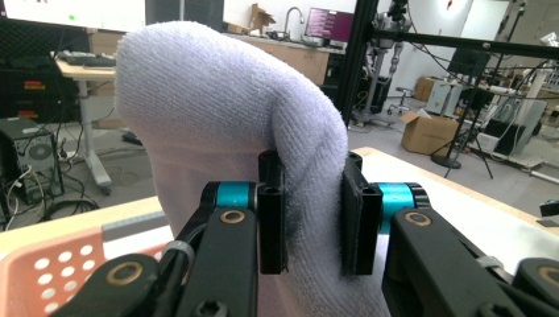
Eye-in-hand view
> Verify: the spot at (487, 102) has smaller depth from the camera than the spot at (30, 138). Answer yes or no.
No
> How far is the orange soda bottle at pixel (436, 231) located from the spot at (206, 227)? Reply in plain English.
This image doesn't seem to have an orange soda bottle in it.
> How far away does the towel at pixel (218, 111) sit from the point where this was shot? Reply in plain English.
The z-distance from the camera to the towel at pixel (218, 111) is 8.8 cm.
